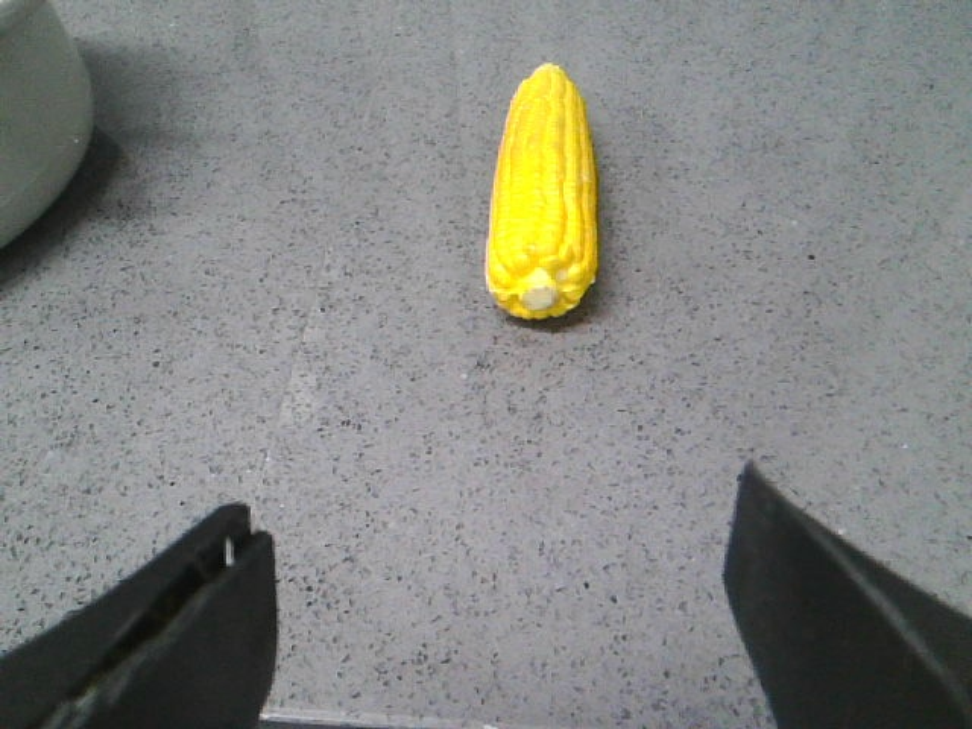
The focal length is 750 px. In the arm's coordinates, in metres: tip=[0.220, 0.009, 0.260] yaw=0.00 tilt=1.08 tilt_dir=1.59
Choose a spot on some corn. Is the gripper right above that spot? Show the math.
Corn: pixel (541, 249)
Going straight down, the gripper lands: below the image
Offset right in the image ≈ 0.016 m
Offset up in the image ≈ 0.180 m
Image right, in the arm's axes = (cos(yaw), sin(yaw)) = (cos(0.00), sin(0.00)) = (1.000, 0.000)
Image up, in the arm's axes = (-sin(yaw), cos(yaw)) = (0.000, 1.000)
Move = offset right × image right + offset up × image up = 0.016 × (1.000, 0.000) + 0.180 × (0.000, 1.000) = (0.016, 0.180) m
Goal = tip + move = (0.220, 0.009) + (0.016, 0.180) = (0.236, 0.189) m
Length of the move = √(0.016² + 0.180²) = 0.181 m
Lined up (within 0.02 m)? 0.181 ≥ 0.02, so no
